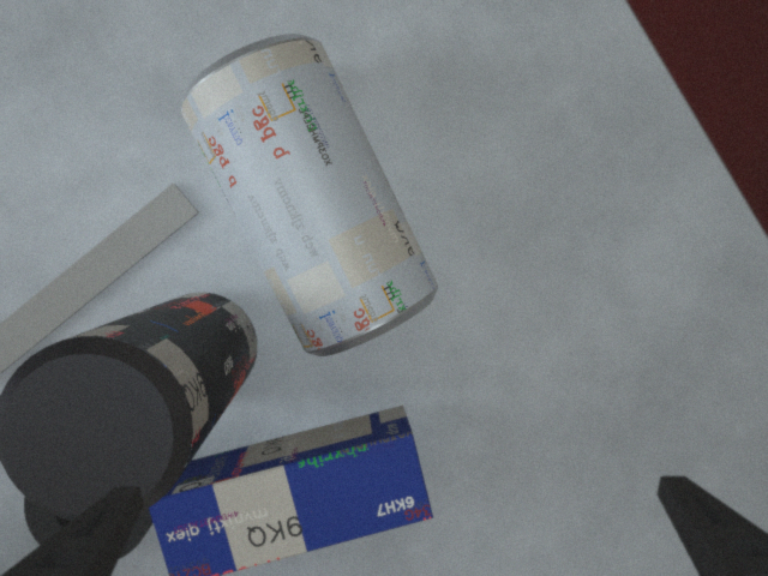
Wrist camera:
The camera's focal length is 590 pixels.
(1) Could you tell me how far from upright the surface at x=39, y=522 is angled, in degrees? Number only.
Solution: 90
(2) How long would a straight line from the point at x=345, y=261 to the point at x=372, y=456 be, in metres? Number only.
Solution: 0.091
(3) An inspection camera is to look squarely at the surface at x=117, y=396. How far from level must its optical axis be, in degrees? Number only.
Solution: 90
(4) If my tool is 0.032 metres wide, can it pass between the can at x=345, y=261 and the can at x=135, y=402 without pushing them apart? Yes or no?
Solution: No.
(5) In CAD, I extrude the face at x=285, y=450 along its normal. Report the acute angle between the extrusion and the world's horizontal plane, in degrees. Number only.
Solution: 0
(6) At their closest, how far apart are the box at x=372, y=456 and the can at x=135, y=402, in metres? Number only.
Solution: 0.029
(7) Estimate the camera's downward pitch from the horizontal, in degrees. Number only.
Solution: 84
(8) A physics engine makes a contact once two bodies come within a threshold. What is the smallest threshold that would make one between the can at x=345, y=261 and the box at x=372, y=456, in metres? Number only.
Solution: 0.043
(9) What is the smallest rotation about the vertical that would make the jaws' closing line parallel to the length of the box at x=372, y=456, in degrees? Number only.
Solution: 12
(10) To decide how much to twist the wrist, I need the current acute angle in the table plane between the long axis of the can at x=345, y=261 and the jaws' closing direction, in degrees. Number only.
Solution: 65
